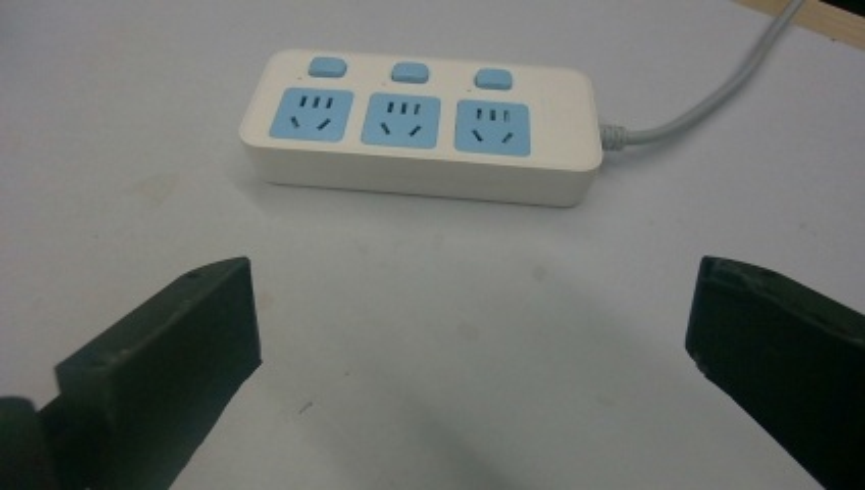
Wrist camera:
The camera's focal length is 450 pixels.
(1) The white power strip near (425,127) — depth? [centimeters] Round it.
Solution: 20 centimeters
